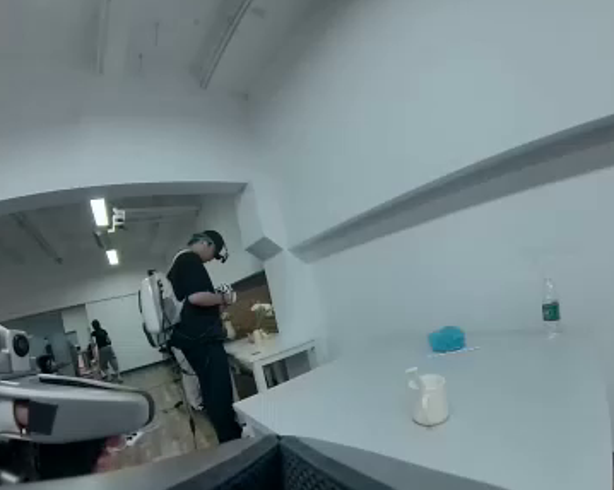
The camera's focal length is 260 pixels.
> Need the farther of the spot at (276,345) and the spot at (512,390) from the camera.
The spot at (276,345).
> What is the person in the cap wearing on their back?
A white pack is on their back.
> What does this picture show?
It shows a bright indoor room with a few items on a white table and a person in dark clothes working at another table nearby.
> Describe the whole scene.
A white table in a white-walled room holds a pale mug-like container, a crumpled blue item and a clear bottle with a green label. To the left, a person in dark clothes and a cap stands at another table with flowers on it, wearing a white pack on their back. Further back, another person in dark clothing can be seen under ceiling lights.
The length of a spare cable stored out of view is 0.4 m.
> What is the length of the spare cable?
The spare cable is 0.4 m long.
